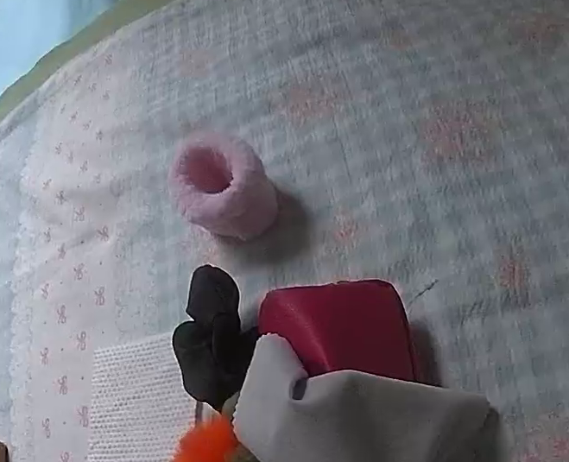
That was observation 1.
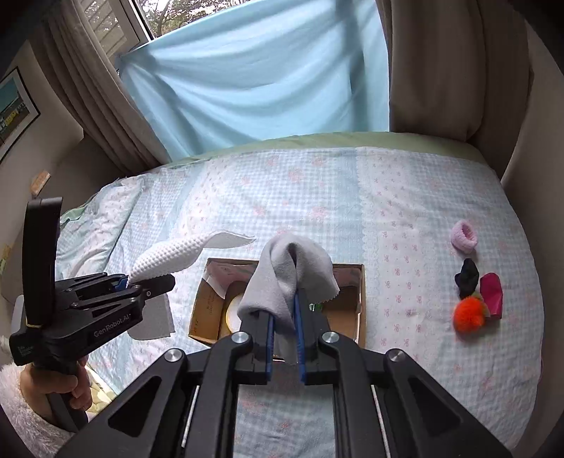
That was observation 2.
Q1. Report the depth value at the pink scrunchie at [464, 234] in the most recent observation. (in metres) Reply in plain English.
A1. Its depth is about 0.371 m.

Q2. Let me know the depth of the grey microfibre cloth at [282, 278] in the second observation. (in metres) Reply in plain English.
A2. About 0.122 m.

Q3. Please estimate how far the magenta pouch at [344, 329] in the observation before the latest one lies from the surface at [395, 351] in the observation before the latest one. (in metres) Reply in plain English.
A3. Estimated: 0.026 m.

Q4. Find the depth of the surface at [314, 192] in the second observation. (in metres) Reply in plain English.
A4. The depth is 0.592 m.

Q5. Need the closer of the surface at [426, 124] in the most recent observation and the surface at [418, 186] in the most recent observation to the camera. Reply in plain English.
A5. The surface at [418, 186] in the most recent observation, I think.

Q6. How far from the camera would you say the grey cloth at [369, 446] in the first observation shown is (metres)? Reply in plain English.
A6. Depth: 0.186 m.

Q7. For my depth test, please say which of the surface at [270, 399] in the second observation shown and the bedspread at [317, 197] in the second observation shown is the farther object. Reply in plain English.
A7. The bedspread at [317, 197] in the second observation shown sits farther back.

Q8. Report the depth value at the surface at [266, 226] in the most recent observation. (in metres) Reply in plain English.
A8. Somewhere near 0.576 m.

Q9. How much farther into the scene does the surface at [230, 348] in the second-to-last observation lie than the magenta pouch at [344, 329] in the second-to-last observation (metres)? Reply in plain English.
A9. Estimated 0.041 m.

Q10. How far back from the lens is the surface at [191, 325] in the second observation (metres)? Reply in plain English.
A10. It's roughly 0.371 m from the lens.

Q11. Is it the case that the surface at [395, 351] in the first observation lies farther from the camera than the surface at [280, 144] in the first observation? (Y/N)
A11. N

